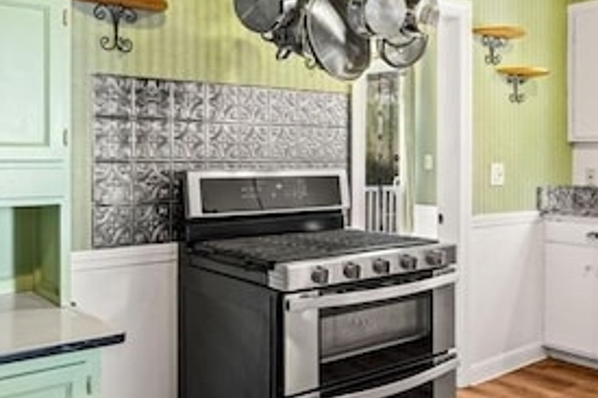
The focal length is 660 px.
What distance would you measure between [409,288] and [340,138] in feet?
3.23

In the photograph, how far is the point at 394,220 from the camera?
537 centimetres

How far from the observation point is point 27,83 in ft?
6.16

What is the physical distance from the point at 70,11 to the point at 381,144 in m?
3.67

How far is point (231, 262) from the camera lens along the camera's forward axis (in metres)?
2.20

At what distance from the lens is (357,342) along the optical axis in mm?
2193

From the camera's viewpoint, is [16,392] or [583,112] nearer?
[16,392]

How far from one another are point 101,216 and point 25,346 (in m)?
0.79

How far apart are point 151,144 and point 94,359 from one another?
0.95m

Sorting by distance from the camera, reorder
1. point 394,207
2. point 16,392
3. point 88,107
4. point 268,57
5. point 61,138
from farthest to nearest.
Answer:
point 394,207
point 268,57
point 88,107
point 61,138
point 16,392

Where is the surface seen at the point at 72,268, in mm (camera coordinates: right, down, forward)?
(-783, 236, 2274)

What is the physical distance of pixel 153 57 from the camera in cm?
244

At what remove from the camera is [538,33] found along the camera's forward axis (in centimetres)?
417

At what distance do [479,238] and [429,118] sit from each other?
898 mm

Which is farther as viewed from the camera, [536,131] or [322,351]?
[536,131]

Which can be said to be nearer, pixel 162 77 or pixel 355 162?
pixel 162 77

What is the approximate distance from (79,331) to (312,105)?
156 centimetres

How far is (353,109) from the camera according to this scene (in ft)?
10.2

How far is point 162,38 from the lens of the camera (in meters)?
2.46

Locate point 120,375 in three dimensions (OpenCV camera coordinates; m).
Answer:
(-0.65, 0.64, 2.43)

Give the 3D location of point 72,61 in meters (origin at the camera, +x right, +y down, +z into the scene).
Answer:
(-0.78, -0.48, 2.24)

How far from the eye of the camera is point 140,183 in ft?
8.01

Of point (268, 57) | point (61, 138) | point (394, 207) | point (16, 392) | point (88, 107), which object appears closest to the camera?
point (16, 392)
